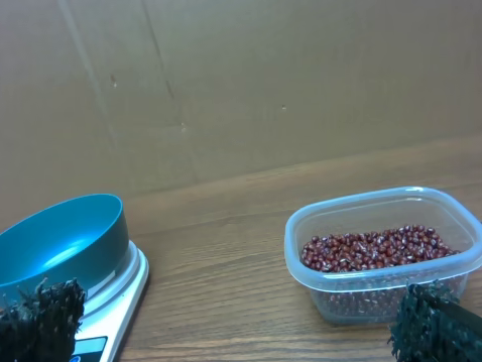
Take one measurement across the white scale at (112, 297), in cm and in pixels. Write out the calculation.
Real span ≈ 5.0 cm
Edges: (88, 296), (132, 314)
Span in the image = √((132 − 88)² + (314 − 296)²) = 48 px
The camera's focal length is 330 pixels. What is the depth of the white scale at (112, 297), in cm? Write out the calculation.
Depth = focal length × real span / span in the image = 330 × 5.0 / 48 = 34.4 cm
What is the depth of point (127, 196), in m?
0.68
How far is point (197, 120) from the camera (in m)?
0.60
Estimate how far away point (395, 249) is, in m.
0.30
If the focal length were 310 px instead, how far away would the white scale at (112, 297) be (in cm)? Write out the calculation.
Depth = focal length × real span / span in the image = 310 × 5.0 / 48 = 32.3 cm
